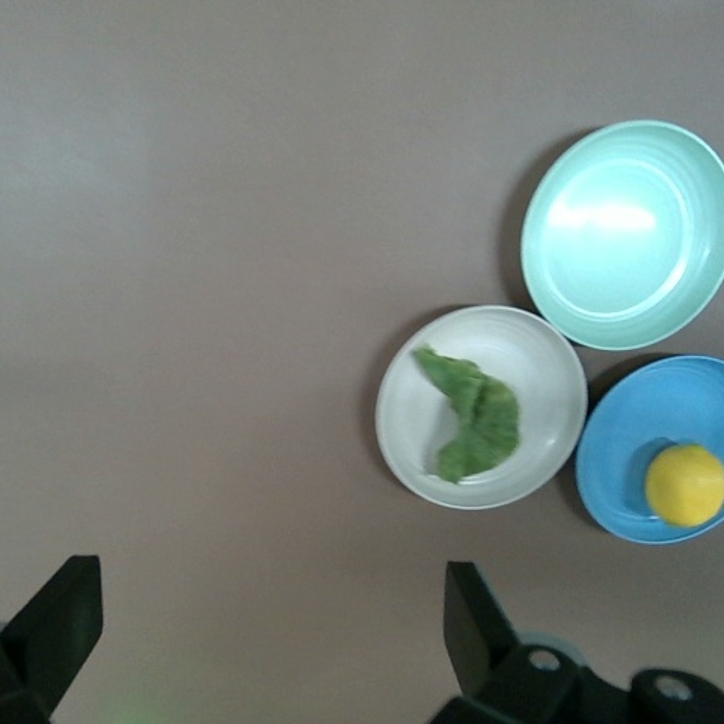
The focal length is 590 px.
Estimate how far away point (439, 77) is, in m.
0.493
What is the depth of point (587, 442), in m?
0.562
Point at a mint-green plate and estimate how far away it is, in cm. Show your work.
Location: (629, 234)
Opposite edges: (629, 122), (629, 347)
Size in the image = 347 - 122 = 225 px
Physical size: about 19.6 cm
Depth = focal length * physical size / size in the image = 590 * 19.6 / 225 = 51.4 cm
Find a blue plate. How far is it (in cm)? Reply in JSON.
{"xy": [679, 400], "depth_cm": 57.3}
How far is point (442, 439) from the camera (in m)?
0.565
